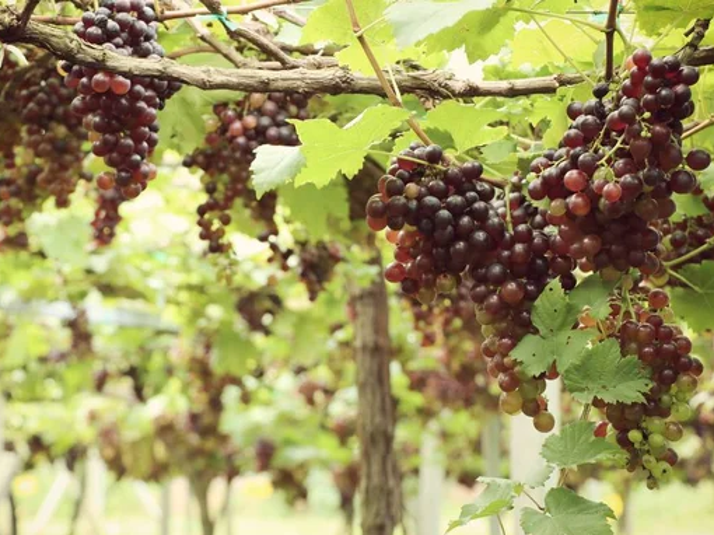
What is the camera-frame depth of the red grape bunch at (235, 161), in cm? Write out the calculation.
Edge pixels: (257, 93), (215, 253)
Real size parallel to the image plane: about 35.3 cm
Size in the image = sqrt((257 - 215)^2 + (253 - 93)^2) = 165 px
Focal length: about 920 px
Depth = focal length * real size / size in the image = 920 * 35.3 / 165 = 196.8 cm
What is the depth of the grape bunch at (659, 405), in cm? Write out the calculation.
Edge pixels: (660, 289), (636, 470)
Real size parallel to the image plane: about 24.2 cm
Size in the image = sqrt((660 - 636)^2 + (470 - 289)^2) = 183 px
Depth = focal length * real size / size in the image = 920 * 24.2 / 183 = 121.7 cm
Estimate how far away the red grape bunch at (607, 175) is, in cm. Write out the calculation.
Edge pixels: (643, 50), (643, 274)
Real size parallel to the image plane: about 26.9 cm
Size in the image = 274 - 50 = 224 px
Depth = focal length * real size / size in the image = 920 * 26.9 / 224 = 110.5 cm
